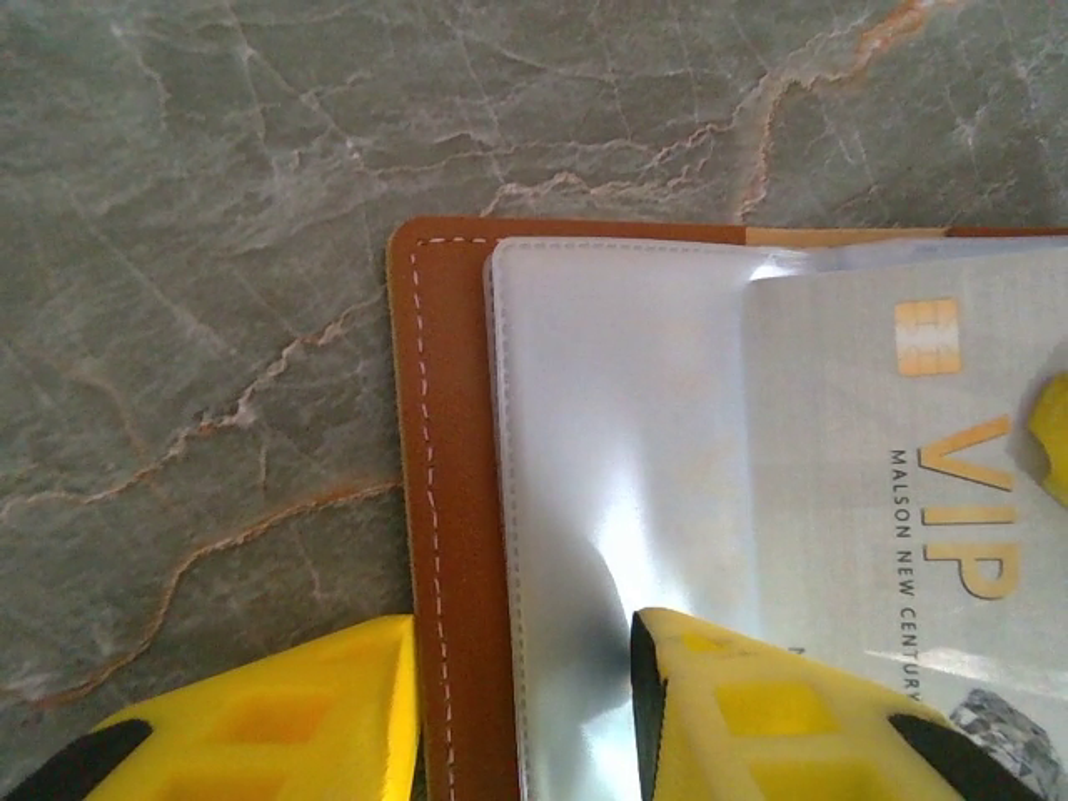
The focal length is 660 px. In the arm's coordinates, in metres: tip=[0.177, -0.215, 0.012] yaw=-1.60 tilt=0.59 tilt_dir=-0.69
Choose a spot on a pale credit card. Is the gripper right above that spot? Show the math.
Pale credit card: at (935, 501)
Spot straight below the gripper: (534, 644)
Gap right in the picture ≈ 0.056 m
Gap up in the picture ≈ 0.019 m
Picture right, in the arm's axes = (cos(yaw), sin(yaw)) = (cos(-1.60), sin(-1.60)) = (-0.029, -1.000)
Picture up, in the arm's axes = (-sin(yaw), cos(yaw)) = (1.000, -0.029)
Move = gap right × picture right + gap up × picture up = 0.056 × (-0.029, -1.000) + 0.019 × (1.000, -0.029) = (0.017, -0.057) m
New position = tip + move = (0.177, -0.215) + (0.017, -0.057) = (0.194, -0.272) m
Length of the move = √(0.017² + (-0.057)²) = 0.059 m
Lined up (within 0.02 m)? 0.059 ≥ 0.02, so no
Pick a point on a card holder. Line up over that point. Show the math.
Card holder: at (448, 501)
Spot straight below the gripper: (534, 644)
Gap right in the picture ≈ -0.013 m
Gap up in the picture ≈ 0.021 m
Picture right, in the arm's axes = (cos(yaw), sin(yaw)) = (cos(-1.60), sin(-1.60)) = (-0.029, -1.000)
Picture up, in the arm's axes = (-sin(yaw), cos(yaw)) = (1.000, -0.029)
Move = gap right × picture right + gap up × picture up = -0.013 × (-0.029, -1.000) + 0.021 × (1.000, -0.029) = (0.021, 0.012) m
New position = tip + move = (0.177, -0.215) + (0.021, 0.012) = (0.198, -0.203) m
Length of the move = √(0.021² + 0.012²) = 0.024 m
Lined up before moving (within 0.02 m)? 0.024 ≥ 0.02, so no
